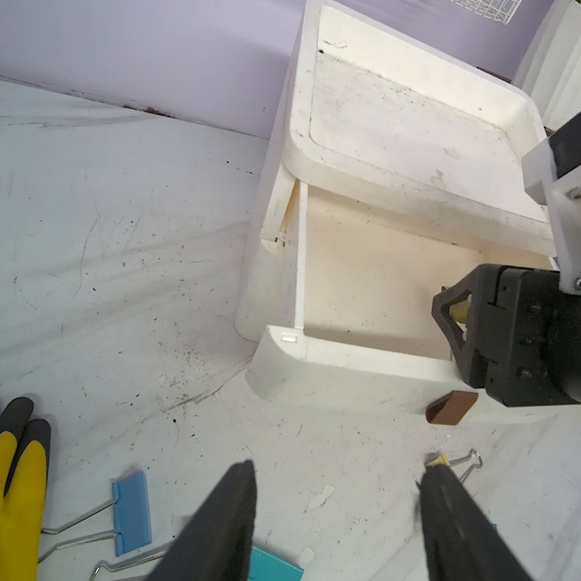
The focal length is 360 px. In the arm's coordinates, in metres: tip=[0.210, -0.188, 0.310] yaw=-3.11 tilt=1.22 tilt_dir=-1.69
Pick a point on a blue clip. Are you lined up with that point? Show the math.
Blue clip: pixel (131, 511)
Going straight down, the gripper lands at: (206, 574)
Error right in the image ≈ -0.070 m
Error up in the image ≈ 0.036 m
Image right, in the arm's axes = (cos(yaw), sin(yaw)) = (cos(-3.11), sin(-3.11)) = (-1.000, -0.032)
Image up, in the arm's axes = (-sin(yaw), cos(yaw)) = (0.032, -1.000)
Move = error right * image right + error up * image up = -0.070 * (-1.000, -0.032) + 0.036 * (0.032, -1.000) = (0.071, -0.034) m
New position = tip + move = (0.210, -0.188) + (0.071, -0.034) = (0.281, -0.222) m
Distance to move = sqrt(0.071^2 + (-0.034)^2) = 0.079 m
Lined up (within 0.02 m)? 0.079 >= 0.02, so no
